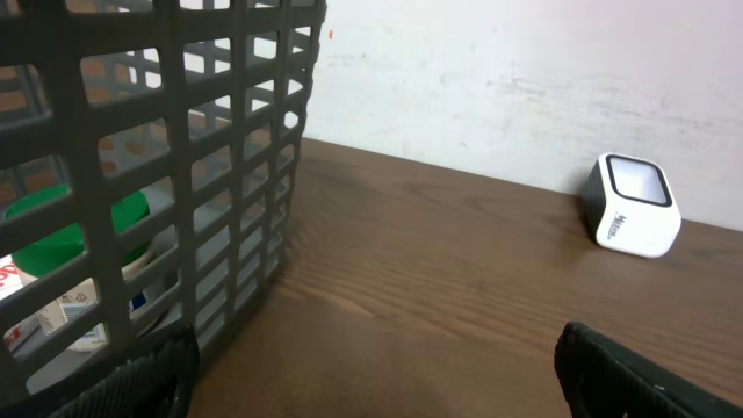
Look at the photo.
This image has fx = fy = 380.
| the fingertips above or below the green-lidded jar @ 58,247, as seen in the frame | Below. |
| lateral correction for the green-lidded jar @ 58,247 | Left. |
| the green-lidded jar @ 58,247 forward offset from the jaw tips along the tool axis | 3.6 inches. |
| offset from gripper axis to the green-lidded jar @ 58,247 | 6.4 inches to the left; 1.2 inches down. |
